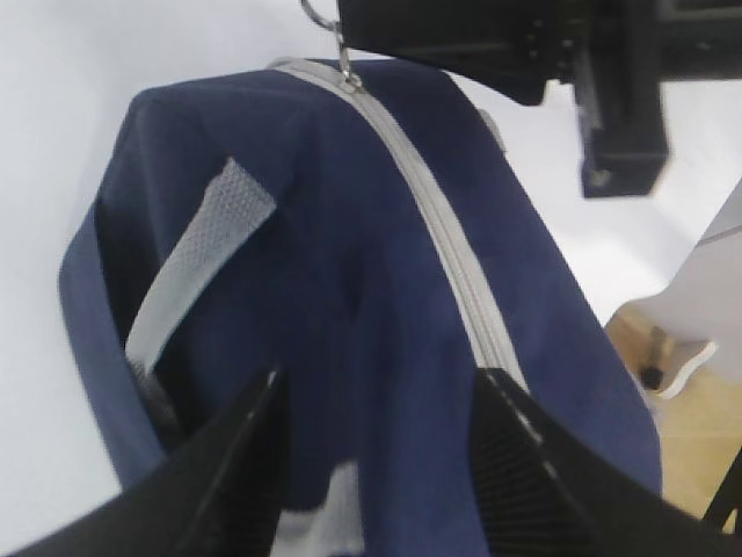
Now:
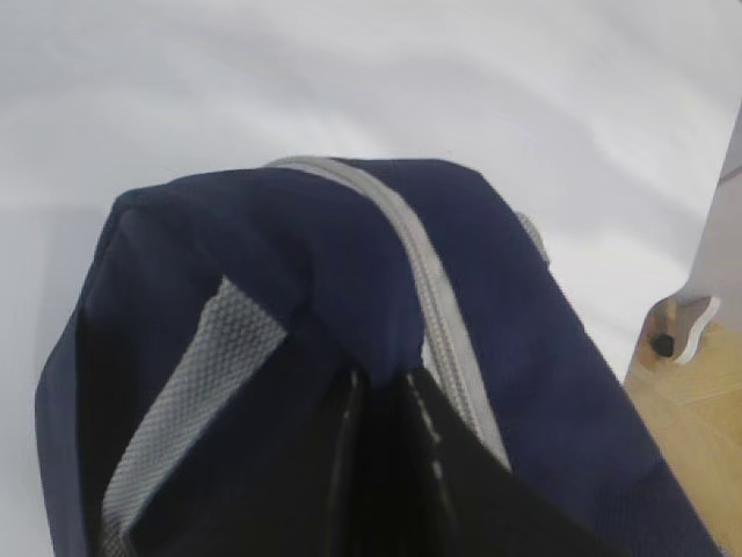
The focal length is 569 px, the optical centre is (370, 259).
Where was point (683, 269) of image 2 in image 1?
[660, 279]
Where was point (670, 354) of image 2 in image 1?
[656, 387]
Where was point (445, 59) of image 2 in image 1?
hidden
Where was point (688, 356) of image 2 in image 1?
[672, 393]
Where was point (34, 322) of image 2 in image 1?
[76, 176]
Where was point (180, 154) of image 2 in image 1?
[228, 67]
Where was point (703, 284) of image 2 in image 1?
[703, 327]
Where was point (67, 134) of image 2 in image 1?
[136, 26]
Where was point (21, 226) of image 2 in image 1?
[82, 95]
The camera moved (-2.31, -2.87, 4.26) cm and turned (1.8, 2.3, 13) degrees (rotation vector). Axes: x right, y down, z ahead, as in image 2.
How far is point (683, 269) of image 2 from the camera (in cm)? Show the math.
Same point in image 1: (660, 279)
Lens distortion: small
With the camera's turn undone = (660, 279) rotated by (-1.8, -2.3, -13) degrees = (631, 234)
Disparity in x = 631 - 683 = -52 px
Pixels from centre = 631 - 370 = 261 px
Depth = (focal length * move right - pixels from centre * move ahead) / disparity = (569 * (-2.31) - 261 * 4.26) / (-52) = (-1314.39 - 1111.86) / (-52) = -2426.25 / (-52) = 46.7 cm
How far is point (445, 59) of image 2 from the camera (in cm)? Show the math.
Same point in image 1: hidden, so can't triangulate
Depth by eye ~ 46.2 cm
